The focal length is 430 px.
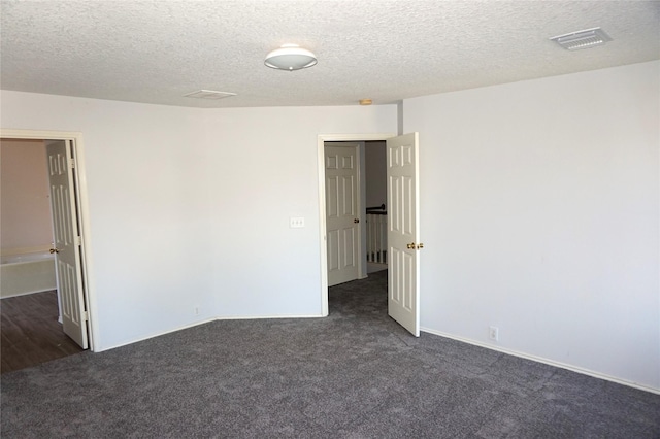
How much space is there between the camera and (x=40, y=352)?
421cm

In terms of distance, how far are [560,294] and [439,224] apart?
124cm

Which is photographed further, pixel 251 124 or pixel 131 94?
pixel 251 124

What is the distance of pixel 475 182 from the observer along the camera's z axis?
13.0ft

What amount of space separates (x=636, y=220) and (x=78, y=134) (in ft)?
15.3

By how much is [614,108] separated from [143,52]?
3.26 metres

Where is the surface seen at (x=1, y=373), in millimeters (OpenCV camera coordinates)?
(-2905, 1364, 3779)

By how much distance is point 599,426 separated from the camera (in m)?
2.74

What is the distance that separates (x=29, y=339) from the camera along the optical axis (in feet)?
15.0

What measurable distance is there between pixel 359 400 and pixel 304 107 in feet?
10.1

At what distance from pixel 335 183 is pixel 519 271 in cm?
313

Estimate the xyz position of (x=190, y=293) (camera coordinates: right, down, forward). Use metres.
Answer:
(-1.56, 0.82, 4.76)

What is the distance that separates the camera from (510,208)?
3736 mm

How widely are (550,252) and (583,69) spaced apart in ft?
4.73

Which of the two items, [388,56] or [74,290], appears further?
[74,290]

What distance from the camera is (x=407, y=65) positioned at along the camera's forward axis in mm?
2992

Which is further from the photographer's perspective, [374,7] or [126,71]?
[126,71]

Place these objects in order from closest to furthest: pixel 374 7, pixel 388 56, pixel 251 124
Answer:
pixel 374 7, pixel 388 56, pixel 251 124

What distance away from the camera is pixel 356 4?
1.89 m

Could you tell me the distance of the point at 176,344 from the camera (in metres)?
4.28

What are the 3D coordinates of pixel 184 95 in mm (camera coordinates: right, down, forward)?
(-1332, -1134, 3900)

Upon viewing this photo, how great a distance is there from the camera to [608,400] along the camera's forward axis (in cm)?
303

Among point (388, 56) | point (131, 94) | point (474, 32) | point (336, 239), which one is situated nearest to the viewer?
point (474, 32)
